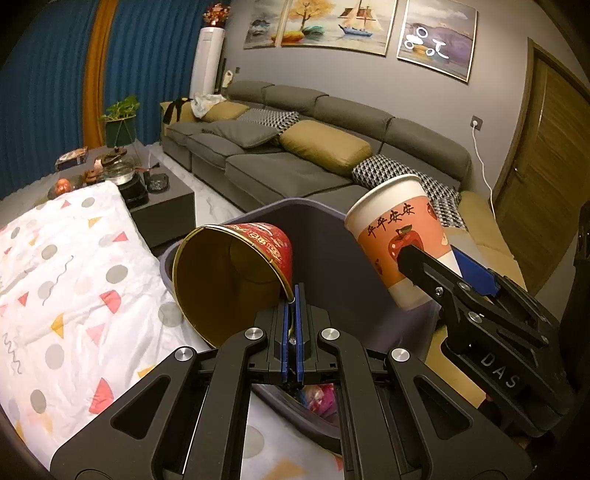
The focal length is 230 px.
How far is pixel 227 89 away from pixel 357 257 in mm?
2942

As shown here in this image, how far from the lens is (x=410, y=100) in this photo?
1.329 m

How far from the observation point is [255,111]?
188.1 centimetres

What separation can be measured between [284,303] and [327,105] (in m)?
1.884

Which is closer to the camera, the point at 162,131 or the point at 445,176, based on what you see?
the point at 445,176

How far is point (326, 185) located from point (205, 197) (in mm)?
918

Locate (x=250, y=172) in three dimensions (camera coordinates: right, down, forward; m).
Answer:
(-0.247, -0.363, 1.265)

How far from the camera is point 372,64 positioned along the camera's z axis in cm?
138.0

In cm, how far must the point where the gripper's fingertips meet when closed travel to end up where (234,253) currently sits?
5.7

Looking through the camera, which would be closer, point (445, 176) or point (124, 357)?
point (124, 357)

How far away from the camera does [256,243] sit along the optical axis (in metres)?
0.101

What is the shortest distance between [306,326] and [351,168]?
4.619 ft

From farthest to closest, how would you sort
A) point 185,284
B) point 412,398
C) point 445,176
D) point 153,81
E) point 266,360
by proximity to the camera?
point 153,81 → point 445,176 → point 185,284 → point 266,360 → point 412,398

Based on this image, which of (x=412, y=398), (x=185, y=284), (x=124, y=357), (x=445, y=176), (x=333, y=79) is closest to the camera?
(x=412, y=398)

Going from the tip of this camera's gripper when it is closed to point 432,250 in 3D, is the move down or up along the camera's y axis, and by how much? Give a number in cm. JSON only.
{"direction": "up", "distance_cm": 2.5}

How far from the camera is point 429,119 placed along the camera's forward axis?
129.3 cm

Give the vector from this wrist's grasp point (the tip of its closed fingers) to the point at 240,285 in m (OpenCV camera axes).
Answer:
(-0.038, 0.003, 0.032)

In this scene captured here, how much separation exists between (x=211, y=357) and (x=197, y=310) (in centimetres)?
5.6

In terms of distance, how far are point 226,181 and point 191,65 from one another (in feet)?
7.928

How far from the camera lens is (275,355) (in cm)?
7.3

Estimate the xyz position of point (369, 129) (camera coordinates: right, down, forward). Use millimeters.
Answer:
(566, -777, 1462)

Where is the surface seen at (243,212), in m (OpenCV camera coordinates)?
(-0.335, -0.156, 1.512)

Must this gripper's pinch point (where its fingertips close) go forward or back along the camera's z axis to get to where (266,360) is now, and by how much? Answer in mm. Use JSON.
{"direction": "back", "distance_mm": 60}

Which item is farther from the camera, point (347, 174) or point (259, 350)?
point (347, 174)

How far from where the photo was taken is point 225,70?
247.7cm

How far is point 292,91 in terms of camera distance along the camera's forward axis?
1797 mm

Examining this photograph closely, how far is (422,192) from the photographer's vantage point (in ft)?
0.449
